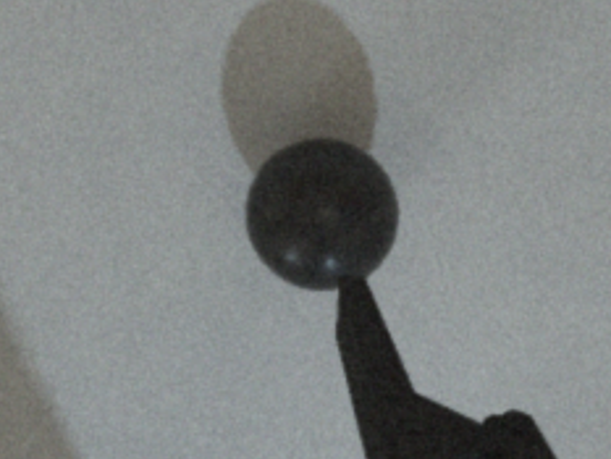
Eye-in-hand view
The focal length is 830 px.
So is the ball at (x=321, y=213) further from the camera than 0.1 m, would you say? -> Yes.
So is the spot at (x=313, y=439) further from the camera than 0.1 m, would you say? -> Yes.
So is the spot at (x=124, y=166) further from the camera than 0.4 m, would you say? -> No.
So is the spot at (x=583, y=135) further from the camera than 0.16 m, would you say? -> Yes.
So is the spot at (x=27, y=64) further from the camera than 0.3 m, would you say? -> No.
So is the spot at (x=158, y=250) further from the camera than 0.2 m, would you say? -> Yes.
